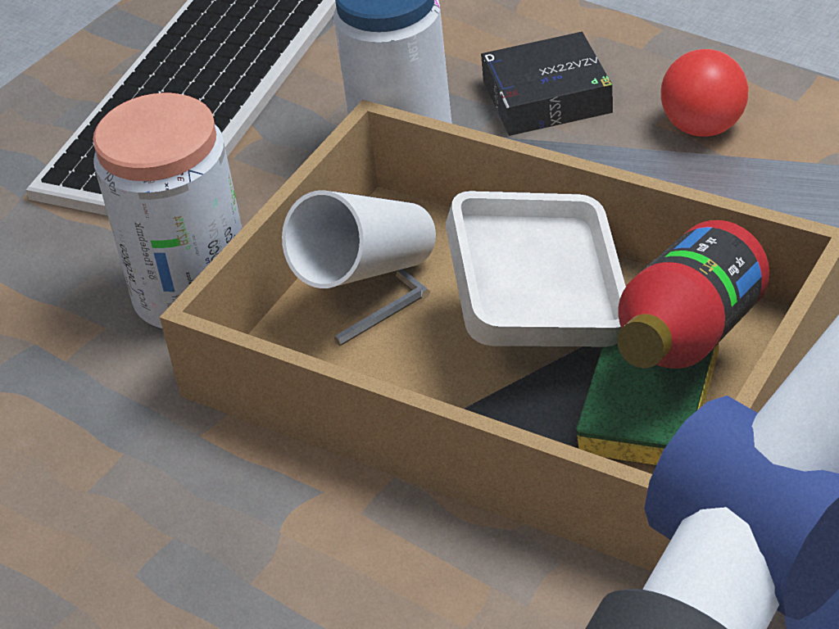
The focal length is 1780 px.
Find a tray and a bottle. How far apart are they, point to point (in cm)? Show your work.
Tray: at (535, 269), depth ≈ 119.9 cm
Bottle: at (691, 296), depth ≈ 108.2 cm
Difference across the image ≈ 8.9 cm
Depth difference = 119.9 − 108.2 = 11.7 cm
Distance = √(difference across the image² + depth difference²) = √(8.9² + 11.7²) = 14.7 cm
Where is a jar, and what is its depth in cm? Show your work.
Location: (165, 195)
Edges: (142, 96), (193, 279)
Apparent span = √((193 − 142)² + (279 − 96)²) = 190 px
True span ≈ 13.1 cm
Depth = focal length × true span ÷ apparent span = 1780 × 13.1 ÷ 190 = 122.7 cm
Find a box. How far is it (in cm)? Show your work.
Location: (546, 83)
Edges: (490, 95), (603, 70)
Apparent span = √((603 − 490)² + (95 − 70)²) = 116 px
True span ≈ 9.2 cm
Depth = focal length × true span ÷ apparent span = 1780 × 9.2 ÷ 116 = 141.2 cm
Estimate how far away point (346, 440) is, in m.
1.158
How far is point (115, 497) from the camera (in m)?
1.166
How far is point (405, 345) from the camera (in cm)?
124.0
